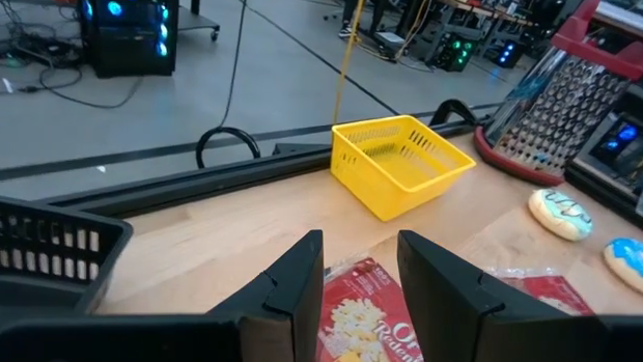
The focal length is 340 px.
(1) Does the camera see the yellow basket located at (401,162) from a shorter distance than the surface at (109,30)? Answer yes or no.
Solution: Yes
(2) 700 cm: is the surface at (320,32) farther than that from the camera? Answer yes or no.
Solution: No
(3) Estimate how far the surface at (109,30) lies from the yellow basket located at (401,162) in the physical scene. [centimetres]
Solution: I get 206.8 cm.
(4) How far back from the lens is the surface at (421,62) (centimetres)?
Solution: 425.4 cm from the camera.
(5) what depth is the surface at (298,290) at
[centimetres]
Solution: Its depth is about 6.7 cm.
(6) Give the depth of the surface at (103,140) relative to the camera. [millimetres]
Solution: It's roughly 1541 mm from the lens.
